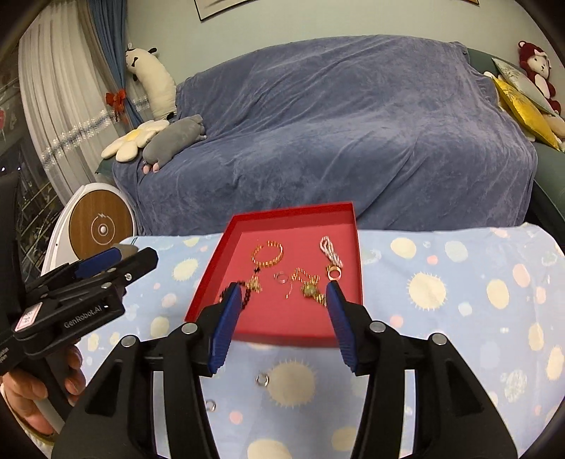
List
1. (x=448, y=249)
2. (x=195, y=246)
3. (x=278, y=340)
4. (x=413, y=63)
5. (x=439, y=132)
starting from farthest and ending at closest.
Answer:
(x=413, y=63) > (x=439, y=132) > (x=195, y=246) > (x=448, y=249) > (x=278, y=340)

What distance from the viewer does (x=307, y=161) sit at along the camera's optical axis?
75.4cm

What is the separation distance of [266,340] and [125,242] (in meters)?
0.605

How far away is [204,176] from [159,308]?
67.8cm

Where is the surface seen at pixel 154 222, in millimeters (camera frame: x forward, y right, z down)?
(1129, -758, -39)

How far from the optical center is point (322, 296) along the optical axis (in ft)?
0.973

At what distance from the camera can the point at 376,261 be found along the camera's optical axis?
1.074 feet

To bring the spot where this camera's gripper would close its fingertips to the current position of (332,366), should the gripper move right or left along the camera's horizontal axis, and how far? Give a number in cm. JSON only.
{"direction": "right", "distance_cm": 6.0}

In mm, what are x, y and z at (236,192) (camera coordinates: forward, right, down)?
(896, -197, -156)

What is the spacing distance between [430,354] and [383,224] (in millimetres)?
766

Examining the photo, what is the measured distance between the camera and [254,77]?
106.1cm

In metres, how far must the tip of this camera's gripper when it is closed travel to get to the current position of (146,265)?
0.107

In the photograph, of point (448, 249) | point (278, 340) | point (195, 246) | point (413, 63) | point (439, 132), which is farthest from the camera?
point (413, 63)

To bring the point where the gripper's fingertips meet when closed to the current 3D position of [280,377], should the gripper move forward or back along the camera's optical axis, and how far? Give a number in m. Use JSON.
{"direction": "forward", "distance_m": 0.100}

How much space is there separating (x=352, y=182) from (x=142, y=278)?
71.2cm

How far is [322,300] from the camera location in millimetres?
295

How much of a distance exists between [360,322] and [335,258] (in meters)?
0.255

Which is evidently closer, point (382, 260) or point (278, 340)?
point (278, 340)

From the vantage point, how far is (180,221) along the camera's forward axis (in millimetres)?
1063

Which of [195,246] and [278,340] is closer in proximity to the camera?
[278,340]

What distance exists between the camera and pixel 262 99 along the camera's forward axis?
1034 mm

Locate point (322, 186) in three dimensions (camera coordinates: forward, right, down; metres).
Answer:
(0.769, 0.144, -0.154)

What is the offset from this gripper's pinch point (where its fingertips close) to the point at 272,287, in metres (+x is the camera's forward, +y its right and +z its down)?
(0.212, -0.018, 0.057)

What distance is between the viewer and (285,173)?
0.793 meters

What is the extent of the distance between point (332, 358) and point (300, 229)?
0.252 meters

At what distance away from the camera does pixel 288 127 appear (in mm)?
954

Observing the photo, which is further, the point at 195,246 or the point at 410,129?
the point at 410,129
